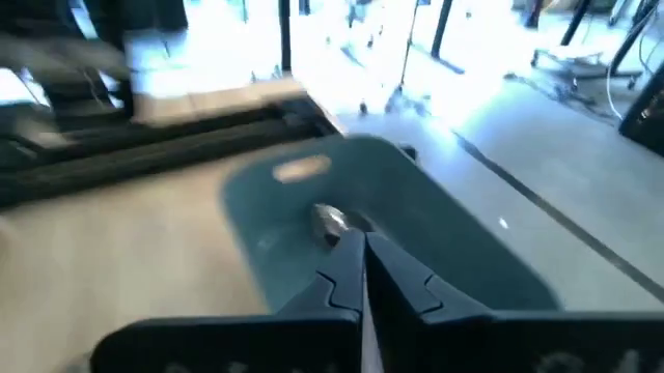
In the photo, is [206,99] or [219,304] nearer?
[219,304]

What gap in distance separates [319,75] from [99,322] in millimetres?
2670

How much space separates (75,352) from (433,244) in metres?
0.262

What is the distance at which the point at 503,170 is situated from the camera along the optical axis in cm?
188.6

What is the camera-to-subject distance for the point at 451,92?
2.584 metres

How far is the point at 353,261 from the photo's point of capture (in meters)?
0.080

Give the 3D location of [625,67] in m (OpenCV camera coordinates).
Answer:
(2.309, -0.962, 2.672)

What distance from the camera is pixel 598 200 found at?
173.6cm

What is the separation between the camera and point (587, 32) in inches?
132.13

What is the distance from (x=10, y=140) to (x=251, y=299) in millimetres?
295

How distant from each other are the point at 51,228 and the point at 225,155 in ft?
0.559

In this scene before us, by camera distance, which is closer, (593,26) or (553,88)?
(553,88)

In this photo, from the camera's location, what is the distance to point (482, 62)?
3.088 meters

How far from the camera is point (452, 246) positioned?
250mm

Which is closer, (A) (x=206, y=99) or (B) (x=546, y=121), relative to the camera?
(A) (x=206, y=99)

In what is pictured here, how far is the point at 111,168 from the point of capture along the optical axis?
0.338 metres

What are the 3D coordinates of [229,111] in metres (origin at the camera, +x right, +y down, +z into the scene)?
(-0.138, -0.097, 0.429)

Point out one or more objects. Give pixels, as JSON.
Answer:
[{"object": "teal bin", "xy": [416, 249]}]
